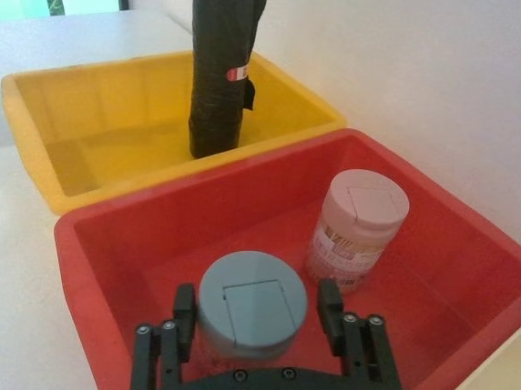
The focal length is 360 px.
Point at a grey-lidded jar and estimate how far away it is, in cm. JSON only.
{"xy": [252, 305], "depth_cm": 16.2}
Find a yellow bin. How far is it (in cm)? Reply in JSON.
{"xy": [117, 119], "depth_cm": 34.8}
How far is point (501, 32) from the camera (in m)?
0.241
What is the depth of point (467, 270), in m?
0.236
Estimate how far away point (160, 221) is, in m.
0.226
